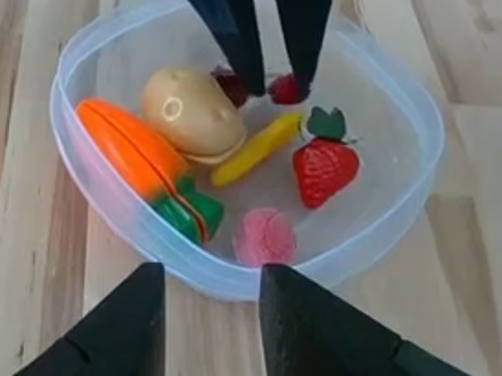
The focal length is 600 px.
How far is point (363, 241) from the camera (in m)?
0.285
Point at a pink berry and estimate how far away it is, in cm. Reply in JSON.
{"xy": [266, 237], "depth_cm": 27.7}
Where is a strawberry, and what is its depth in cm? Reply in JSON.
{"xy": [323, 171], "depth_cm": 29.8}
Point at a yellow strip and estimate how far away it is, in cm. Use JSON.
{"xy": [255, 147], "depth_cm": 31.3}
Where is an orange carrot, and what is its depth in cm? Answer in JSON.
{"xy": [136, 154], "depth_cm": 27.3}
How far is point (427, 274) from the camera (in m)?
0.306
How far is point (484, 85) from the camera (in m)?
0.393
